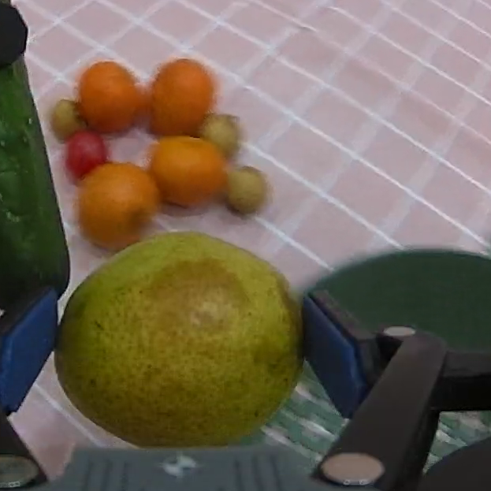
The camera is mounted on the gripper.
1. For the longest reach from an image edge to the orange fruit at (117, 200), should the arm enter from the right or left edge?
right
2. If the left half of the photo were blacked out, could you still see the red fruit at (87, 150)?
no
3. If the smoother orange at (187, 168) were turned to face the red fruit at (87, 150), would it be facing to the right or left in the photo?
left
